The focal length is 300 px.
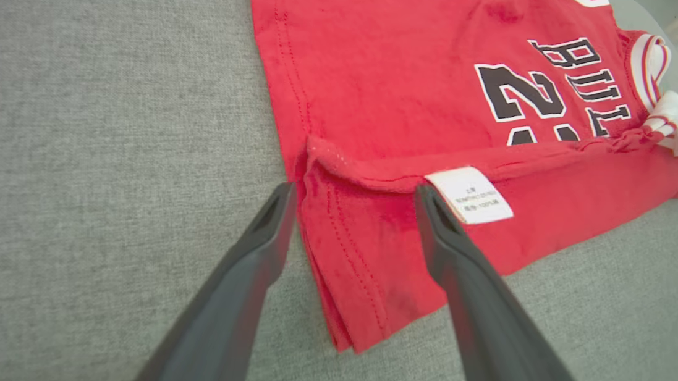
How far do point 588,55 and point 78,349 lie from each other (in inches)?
14.74

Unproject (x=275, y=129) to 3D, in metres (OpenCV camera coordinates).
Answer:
(-0.030, -0.029, 0.143)

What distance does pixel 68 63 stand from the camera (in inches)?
4.83

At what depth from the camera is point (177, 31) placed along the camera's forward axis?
0.466 ft

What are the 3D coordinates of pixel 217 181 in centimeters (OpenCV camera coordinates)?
(-5.1, -0.4, 12.8)

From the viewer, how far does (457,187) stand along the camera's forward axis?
5.14 inches

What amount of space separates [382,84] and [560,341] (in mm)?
179

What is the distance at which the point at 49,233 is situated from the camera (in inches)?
4.19

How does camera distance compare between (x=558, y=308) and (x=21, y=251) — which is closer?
(x=21, y=251)

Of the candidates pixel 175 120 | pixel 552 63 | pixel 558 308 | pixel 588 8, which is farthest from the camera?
pixel 588 8

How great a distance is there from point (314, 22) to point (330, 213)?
0.363 ft

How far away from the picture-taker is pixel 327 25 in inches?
6.66

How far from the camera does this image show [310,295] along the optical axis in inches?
5.11

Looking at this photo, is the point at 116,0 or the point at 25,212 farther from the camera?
the point at 116,0

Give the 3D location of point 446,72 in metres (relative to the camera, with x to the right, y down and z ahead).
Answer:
(0.069, -0.076, 0.188)

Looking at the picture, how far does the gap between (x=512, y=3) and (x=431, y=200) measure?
226 mm

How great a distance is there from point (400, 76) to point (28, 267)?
0.19m

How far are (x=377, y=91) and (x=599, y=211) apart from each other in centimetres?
18.0

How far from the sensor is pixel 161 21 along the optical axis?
14.1 cm

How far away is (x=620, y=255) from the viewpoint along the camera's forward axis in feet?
0.67

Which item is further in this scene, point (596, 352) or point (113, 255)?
point (596, 352)

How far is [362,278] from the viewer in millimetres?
134

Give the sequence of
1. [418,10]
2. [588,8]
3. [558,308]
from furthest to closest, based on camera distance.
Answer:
[588,8]
[418,10]
[558,308]
